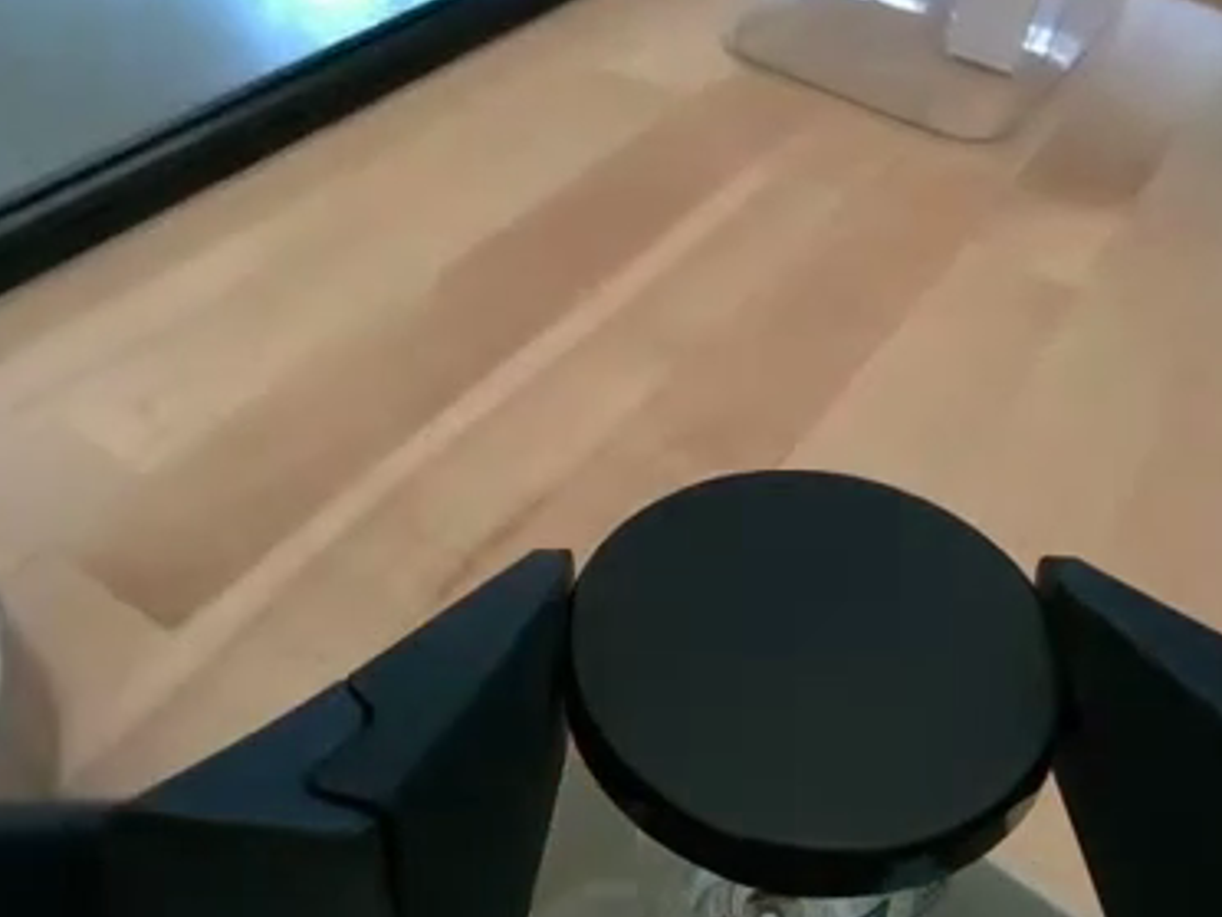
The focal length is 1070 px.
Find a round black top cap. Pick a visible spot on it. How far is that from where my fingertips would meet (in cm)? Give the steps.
Where the fingertips would meet: at (798, 601), depth ≈ 11.0 cm
Round black top cap: at (809, 698), depth ≈ 9.2 cm
Ahead = object depth - fingertip depth = 9.2 - 11.0 = -1.8 cm
Right of the fingertips ≈ -0.1 cm
Down from the fingertips ≈ 0.5 cm
Straight-line distance = √(ahead² + right² + down²) = √((-1.8)² + (-0.1)² + 0.5²) = 1.9 cm
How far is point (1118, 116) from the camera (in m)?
0.504
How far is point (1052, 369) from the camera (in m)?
0.368
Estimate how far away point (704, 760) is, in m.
0.087
